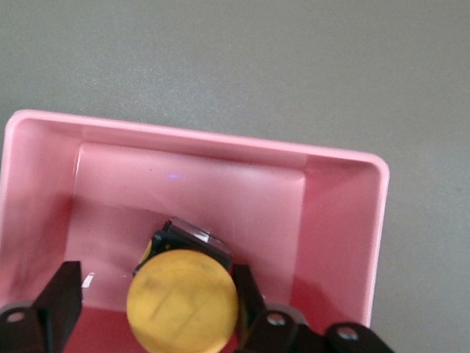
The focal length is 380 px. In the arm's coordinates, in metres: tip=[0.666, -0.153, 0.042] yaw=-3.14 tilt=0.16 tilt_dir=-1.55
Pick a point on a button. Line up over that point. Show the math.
Button: at (181, 303)
Going straight down, the gripper lands at: (158, 282)
Gap right in the image ≈ 0.010 m
Gap up in the image ≈ 0.005 m, ignoring height (the point only appears below the landing spot because of the viewpoint)
Image right, in the arm's axes = (cos(yaw), sin(yaw)) = (cos(-3.14), sin(-3.14)) = (-1.000, -0.002)
Image up, in the arm's axes = (-sin(yaw), cos(yaw)) = (0.002, -1.000)
Move = gap right × image right + gap up × image up = 0.010 × (-1.000, -0.002) + 0.005 × (0.002, -1.000) = (-0.010, -0.005) m
Goal = tip + move = (0.666, -0.153) + (-0.010, -0.005) = (0.656, -0.158) m
Length of the move = √((-0.010)² + (-0.005)²) = 0.011 m
Already lined up (within 0.02 m)? 0.011 < 0.02, so yes
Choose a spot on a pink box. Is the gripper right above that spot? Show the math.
Pink box: at (191, 138)
Going straight down, the gripper lands at: (158, 282)
Gap right in the image ≈ 0.015 m
Gap up in the image ≈ 0.061 m
Image right, in the arm's axes = (cos(yaw), sin(yaw)) = (cos(-3.14), sin(-3.14)) = (-1.000, -0.002)
Image up, in the arm's axes = (-sin(yaw), cos(yaw)) = (0.002, -1.000)
Move = gap right × image right + gap up × image up = 0.015 × (-1.000, -0.002) + 0.061 × (0.002, -1.000) = (-0.015, -0.061) m
Goal = tip + move = (0.666, -0.153) + (-0.015, -0.061) = (0.651, -0.214) m
Length of the move = √((-0.015)² + (-0.061)²) = 0.063 m
Lined up (within 0.02 m)? 0.063 ≥ 0.02, so no
